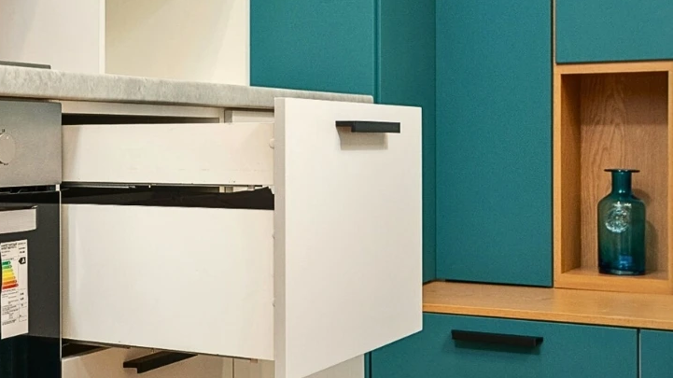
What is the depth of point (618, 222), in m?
2.373
